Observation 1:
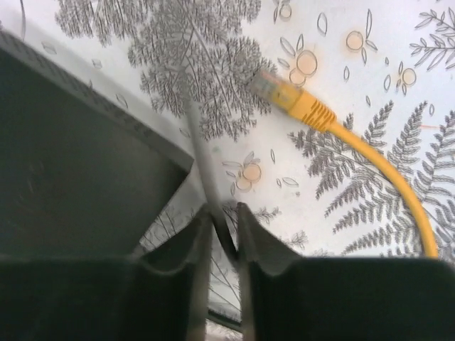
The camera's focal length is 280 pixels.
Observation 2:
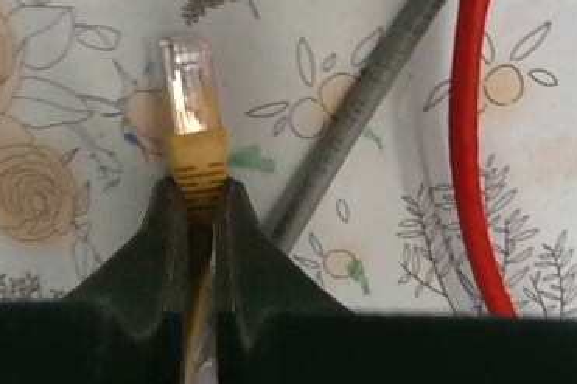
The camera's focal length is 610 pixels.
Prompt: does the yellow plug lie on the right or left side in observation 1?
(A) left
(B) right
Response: (B) right

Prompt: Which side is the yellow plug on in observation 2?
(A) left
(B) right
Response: (A) left

